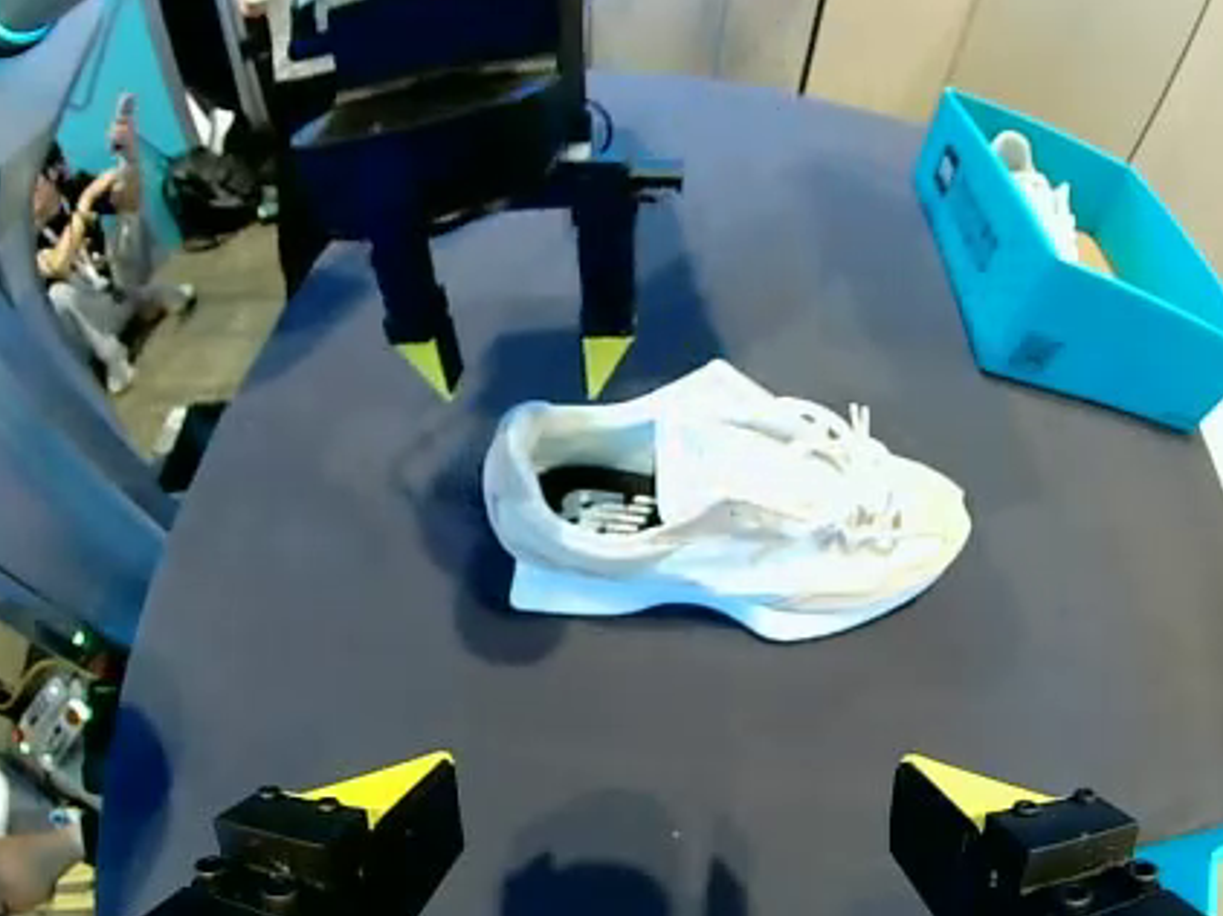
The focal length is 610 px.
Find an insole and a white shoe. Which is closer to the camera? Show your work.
Insole: at (610, 500), depth ≈ 34.3 cm
White shoe: at (725, 497), depth ≈ 26.3 cm
Depths: 26.3 < 34.3
Closer: white shoe
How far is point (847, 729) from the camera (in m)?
0.337
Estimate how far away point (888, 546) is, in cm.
32.2
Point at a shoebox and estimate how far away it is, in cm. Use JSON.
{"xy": [1149, 340], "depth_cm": 40.3}
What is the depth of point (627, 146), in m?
0.612
